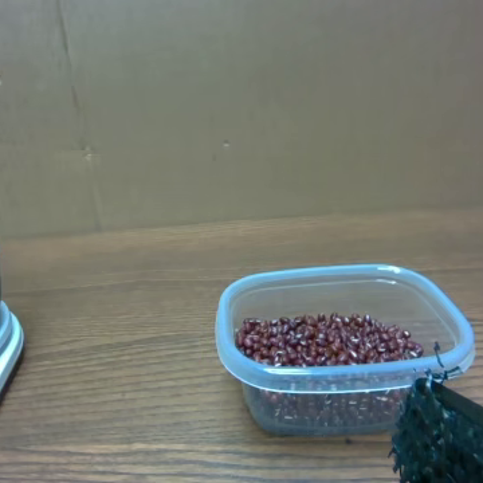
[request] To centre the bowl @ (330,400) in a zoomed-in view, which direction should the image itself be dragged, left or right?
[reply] left
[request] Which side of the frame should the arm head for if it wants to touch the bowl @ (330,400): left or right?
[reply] right
